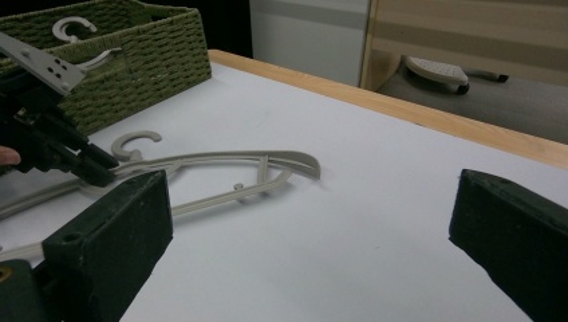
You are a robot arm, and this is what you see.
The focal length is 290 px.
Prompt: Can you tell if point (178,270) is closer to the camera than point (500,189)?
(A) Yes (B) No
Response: (B) No

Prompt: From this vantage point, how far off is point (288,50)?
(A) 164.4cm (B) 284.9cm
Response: (A) 164.4cm

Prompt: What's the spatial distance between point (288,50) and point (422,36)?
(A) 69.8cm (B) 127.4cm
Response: (A) 69.8cm

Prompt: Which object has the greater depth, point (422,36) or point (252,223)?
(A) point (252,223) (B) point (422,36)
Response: (B) point (422,36)

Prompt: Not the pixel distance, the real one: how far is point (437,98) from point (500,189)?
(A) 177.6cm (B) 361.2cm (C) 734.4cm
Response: (A) 177.6cm

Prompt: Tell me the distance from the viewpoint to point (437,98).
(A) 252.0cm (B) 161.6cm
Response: (B) 161.6cm

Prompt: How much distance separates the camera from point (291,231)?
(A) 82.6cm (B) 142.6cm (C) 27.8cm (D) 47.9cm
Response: (C) 27.8cm

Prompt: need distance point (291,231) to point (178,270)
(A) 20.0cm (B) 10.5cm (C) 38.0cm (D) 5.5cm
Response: (B) 10.5cm

